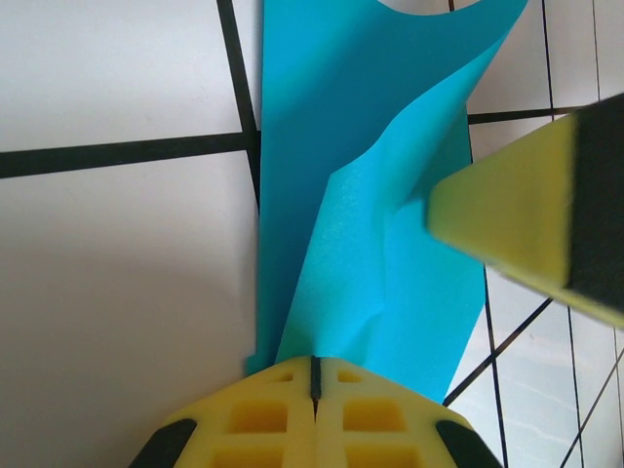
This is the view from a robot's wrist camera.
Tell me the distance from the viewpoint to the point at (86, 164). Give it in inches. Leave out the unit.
2.6
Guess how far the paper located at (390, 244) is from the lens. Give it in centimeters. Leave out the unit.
11.2
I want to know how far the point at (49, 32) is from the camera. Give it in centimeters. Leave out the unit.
6.3
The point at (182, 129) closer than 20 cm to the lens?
Yes.
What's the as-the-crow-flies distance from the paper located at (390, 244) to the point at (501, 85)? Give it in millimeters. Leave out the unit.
111
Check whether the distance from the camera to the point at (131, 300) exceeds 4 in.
No.
